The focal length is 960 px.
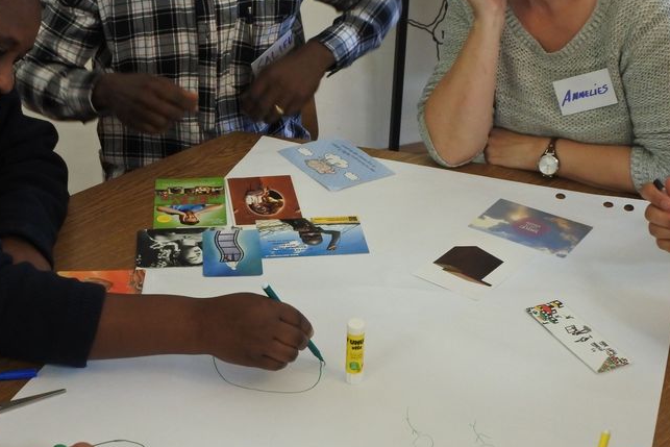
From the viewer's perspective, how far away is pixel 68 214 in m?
1.75

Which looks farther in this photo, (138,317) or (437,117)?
(437,117)

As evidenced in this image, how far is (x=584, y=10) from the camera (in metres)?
2.00

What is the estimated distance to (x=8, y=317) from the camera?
1289 mm

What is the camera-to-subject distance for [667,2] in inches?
76.4

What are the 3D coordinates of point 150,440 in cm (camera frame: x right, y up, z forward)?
(-23, -27, 118)

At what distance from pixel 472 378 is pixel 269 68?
3.64 ft

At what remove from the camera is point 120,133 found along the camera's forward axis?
2.35 m

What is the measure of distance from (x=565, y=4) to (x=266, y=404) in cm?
116

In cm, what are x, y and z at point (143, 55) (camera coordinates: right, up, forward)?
(-45, 40, 225)

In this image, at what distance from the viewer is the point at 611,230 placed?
171cm

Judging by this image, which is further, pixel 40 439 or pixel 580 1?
pixel 580 1

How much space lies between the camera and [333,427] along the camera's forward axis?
3.98ft

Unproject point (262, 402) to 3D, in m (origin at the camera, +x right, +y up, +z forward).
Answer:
(-0.10, -0.24, 1.26)

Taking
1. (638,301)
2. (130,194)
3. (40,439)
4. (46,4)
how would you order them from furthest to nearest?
(46,4) → (130,194) → (638,301) → (40,439)

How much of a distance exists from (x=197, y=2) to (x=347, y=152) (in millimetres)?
575

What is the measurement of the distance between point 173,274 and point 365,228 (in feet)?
1.15

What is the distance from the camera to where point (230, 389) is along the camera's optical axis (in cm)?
128

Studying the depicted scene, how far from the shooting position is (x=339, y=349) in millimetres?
1360

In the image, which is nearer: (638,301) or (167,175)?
(638,301)

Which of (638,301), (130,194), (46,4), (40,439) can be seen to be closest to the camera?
(40,439)

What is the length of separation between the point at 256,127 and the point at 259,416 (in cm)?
125

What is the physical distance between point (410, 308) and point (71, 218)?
26.4 inches
